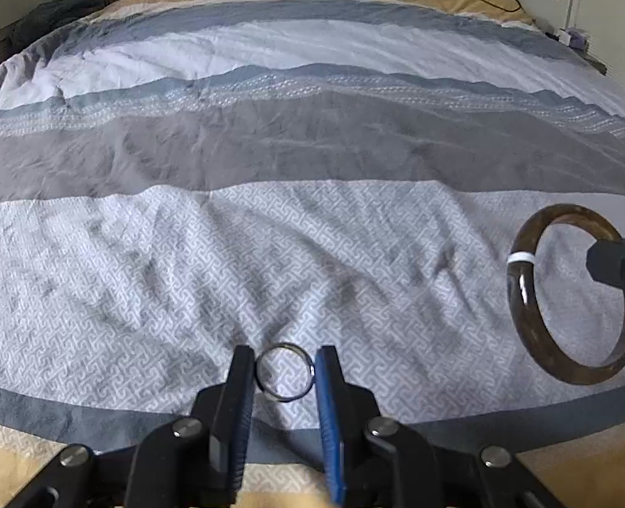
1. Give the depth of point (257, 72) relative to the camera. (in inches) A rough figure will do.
17 in.
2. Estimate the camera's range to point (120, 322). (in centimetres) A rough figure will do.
Roughly 19 cm from the viewpoint.
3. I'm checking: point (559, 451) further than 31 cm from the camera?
Nope.
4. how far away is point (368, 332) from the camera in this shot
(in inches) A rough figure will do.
It's 8 in away.
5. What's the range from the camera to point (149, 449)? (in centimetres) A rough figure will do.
Somewhere near 6 cm.
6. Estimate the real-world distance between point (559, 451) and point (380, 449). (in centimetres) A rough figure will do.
roughly 15 cm
